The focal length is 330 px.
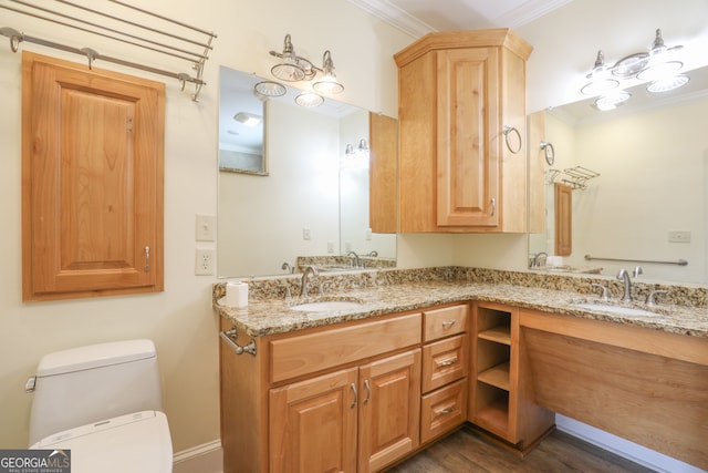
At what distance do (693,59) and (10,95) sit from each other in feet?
9.71

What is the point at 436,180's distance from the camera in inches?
81.8

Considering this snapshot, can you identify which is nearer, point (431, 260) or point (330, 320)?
point (330, 320)

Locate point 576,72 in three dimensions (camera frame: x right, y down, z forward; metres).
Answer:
(1.37, -1.00, 2.01)

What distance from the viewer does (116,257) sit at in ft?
4.43

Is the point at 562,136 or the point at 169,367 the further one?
the point at 562,136

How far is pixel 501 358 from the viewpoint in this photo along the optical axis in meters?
2.10

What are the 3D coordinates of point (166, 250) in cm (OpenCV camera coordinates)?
(-84, 6, 146)

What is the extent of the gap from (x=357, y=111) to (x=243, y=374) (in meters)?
1.62

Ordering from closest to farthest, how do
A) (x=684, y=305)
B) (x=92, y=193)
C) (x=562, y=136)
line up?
(x=92, y=193)
(x=684, y=305)
(x=562, y=136)

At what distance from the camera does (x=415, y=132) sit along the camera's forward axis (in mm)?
2166

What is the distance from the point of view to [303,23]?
1.83 meters

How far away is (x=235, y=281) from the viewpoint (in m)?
1.62

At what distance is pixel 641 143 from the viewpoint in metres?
1.80

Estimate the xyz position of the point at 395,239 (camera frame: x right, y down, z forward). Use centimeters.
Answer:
(29, 2, 229)

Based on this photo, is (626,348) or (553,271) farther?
(553,271)

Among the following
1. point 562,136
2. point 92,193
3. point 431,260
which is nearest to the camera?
point 92,193

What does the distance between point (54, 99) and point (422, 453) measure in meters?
2.33

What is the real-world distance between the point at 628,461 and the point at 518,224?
4.54 ft

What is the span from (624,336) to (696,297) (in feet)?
1.81

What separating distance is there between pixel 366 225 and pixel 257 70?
1.09m

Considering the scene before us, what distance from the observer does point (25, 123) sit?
3.87 feet

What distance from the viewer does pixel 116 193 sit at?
1342 mm
